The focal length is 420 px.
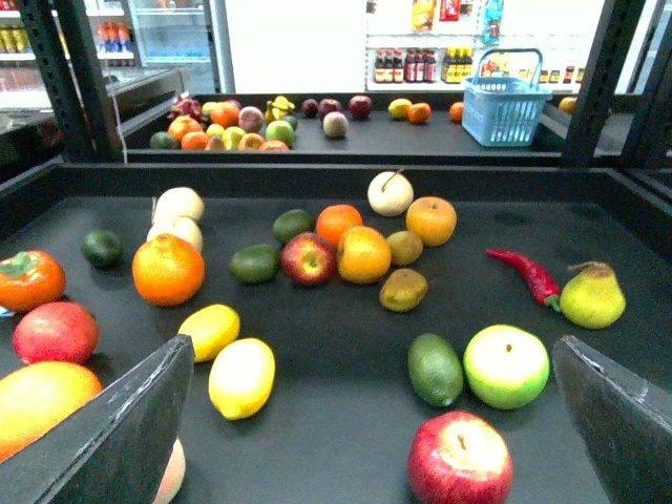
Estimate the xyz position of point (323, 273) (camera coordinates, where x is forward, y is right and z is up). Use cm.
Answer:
(63.6, -1.8, -2.5)

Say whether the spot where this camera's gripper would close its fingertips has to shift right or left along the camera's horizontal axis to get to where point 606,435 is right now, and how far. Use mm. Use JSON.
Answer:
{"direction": "right", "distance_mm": 46}

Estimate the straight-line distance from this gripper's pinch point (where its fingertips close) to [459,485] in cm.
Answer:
26.5

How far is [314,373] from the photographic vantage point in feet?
1.632

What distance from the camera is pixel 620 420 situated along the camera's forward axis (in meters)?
0.079

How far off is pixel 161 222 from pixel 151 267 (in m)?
0.154

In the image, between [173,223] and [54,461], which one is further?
[173,223]

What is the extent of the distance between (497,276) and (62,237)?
2.589ft

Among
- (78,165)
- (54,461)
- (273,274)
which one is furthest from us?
(78,165)

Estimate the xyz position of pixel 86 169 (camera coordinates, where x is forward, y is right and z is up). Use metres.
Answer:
(0.903, -0.543, 0.190)

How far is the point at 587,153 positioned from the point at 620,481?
106.2cm

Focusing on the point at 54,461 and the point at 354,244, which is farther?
the point at 354,244

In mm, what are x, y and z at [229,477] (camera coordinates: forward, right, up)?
(384, -99, -204)

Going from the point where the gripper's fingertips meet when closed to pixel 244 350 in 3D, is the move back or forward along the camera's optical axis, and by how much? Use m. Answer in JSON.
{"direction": "forward", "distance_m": 0.354}

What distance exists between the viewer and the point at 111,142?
1.017 m

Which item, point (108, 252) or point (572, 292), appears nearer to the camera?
point (572, 292)

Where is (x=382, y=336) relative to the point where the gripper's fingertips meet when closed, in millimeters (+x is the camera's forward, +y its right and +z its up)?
(457, 54, -83)

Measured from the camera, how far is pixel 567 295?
57.1cm

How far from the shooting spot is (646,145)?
92.5 cm

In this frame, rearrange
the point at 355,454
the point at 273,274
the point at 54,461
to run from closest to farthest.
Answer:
the point at 54,461, the point at 355,454, the point at 273,274

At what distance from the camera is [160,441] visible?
3.31 inches

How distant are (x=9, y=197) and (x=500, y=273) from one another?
2.975 feet

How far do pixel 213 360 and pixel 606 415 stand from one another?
0.476 m

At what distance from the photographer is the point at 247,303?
0.615 meters

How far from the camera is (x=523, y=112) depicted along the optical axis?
4.057ft

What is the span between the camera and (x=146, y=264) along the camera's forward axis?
1.860 feet

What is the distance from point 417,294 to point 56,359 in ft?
1.473
